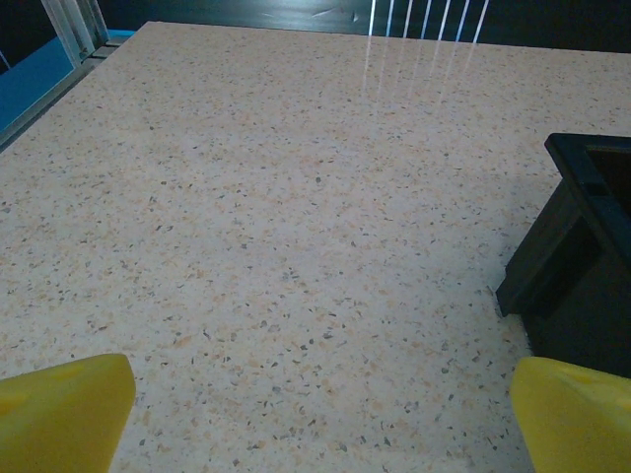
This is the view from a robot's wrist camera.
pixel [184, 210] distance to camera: 9.0 inches
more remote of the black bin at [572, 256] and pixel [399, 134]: pixel [399, 134]
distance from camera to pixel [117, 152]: 10.5 inches
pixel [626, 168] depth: 5.8 inches
